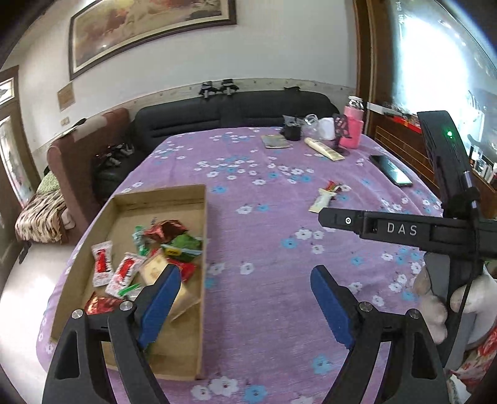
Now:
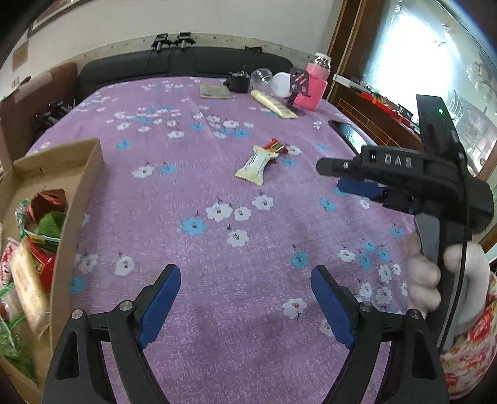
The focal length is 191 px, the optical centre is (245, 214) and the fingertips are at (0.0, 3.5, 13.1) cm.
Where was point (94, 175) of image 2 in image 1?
[207, 210]
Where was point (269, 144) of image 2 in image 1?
[328, 185]
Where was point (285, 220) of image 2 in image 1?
[345, 237]
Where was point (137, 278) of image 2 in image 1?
[257, 275]
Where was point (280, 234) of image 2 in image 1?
[343, 245]
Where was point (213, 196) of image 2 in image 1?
[298, 225]
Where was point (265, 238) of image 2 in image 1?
[334, 249]
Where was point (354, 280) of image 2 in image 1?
[393, 272]
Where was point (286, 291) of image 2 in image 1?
[350, 279]
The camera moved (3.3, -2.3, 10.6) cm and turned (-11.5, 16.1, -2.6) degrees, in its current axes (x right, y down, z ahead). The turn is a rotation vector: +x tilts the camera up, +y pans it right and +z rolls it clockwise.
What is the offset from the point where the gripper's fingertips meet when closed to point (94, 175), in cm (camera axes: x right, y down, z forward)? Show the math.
In image 1: (207, 210)
Lens distortion: too large to triangulate
Estimated depth ~ 17.4 cm
Right of the camera ~ -18.2 cm
Down from the camera ~ -4.7 cm
Offset = (right, down, depth) - fingertips = (-18.2, -4.7, 17.4) - (0.0, 3.5, 13.1) = (-18.2, -8.2, 4.3) cm
Would the fingertips close on that exact spot? no
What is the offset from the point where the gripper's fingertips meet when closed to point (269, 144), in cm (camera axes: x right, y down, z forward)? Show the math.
In image 1: (328, 185)
Lens distortion: small
With the camera's turn undone = (328, 185) rotated by (11.5, -16.1, 2.6) degrees = (274, 150)
Shift in y = 150 - 144 = 6 px, too small to triangulate
Estimated depth ~ 26.7 cm
Right of the camera ~ 3.5 cm
Down from the camera ~ -10.3 cm
Offset = (right, down, depth) - fingertips = (3.5, -10.3, 26.7) - (0.0, 3.5, 13.1) = (3.5, -13.8, 13.6) cm
Would the fingertips close on that exact spot? no
